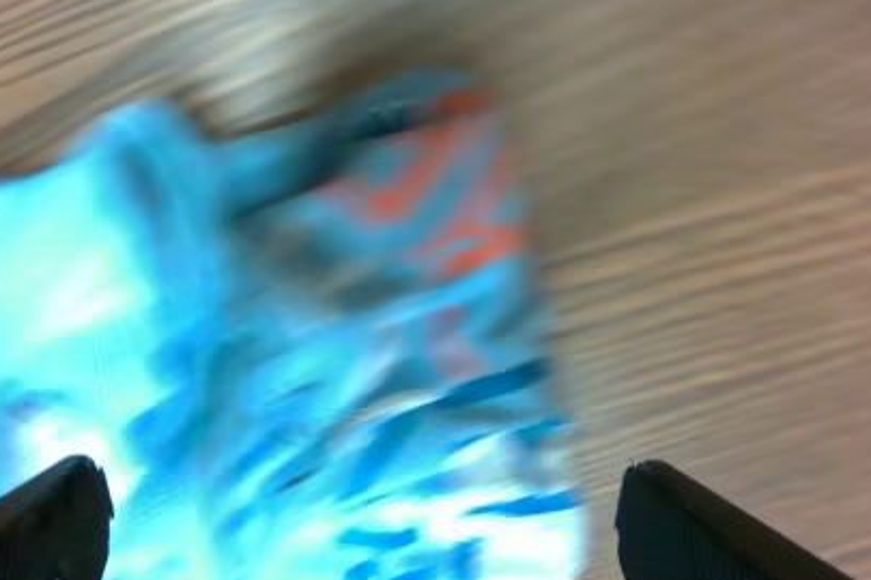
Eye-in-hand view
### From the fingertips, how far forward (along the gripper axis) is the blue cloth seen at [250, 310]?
Approximately 135 mm.

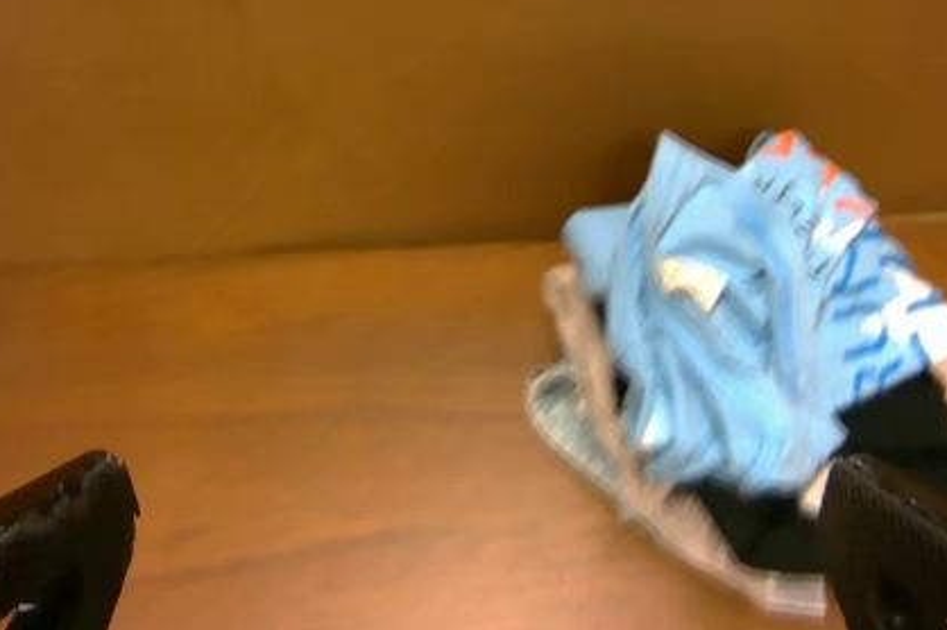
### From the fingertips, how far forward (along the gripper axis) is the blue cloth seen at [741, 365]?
Approximately 266 mm.

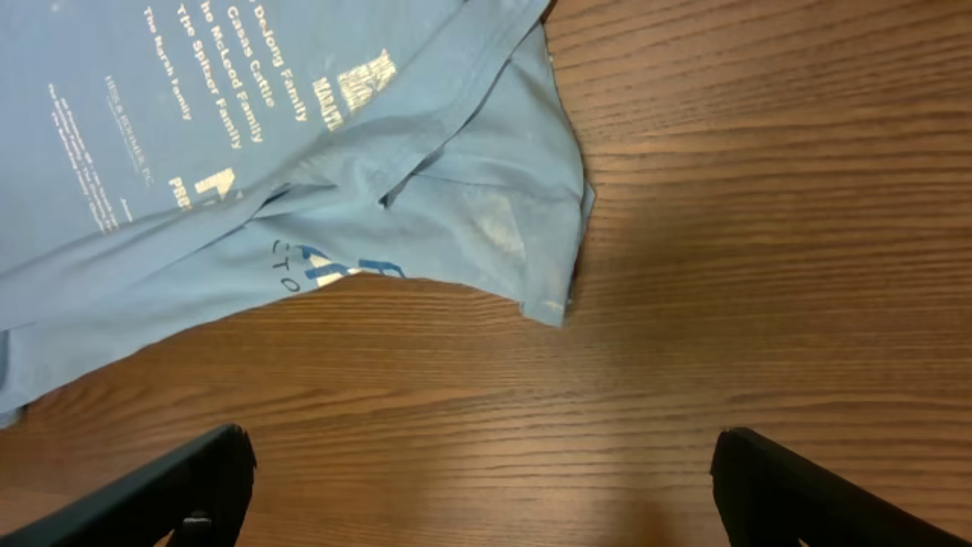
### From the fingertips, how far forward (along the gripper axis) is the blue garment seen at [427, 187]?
Approximately 259 mm.

